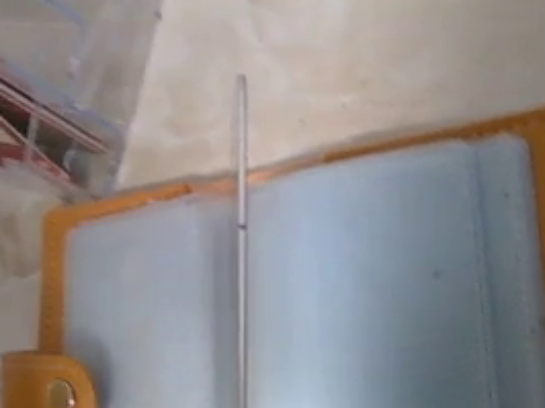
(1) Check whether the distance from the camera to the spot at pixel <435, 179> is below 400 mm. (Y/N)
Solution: Y
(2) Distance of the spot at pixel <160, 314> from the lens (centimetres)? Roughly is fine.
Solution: 20
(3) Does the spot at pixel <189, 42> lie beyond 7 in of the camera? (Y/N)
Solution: Y
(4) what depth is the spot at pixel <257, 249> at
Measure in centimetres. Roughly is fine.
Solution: 19
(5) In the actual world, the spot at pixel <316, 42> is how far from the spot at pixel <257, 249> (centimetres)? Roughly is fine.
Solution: 5
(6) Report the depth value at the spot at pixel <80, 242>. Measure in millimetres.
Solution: 230
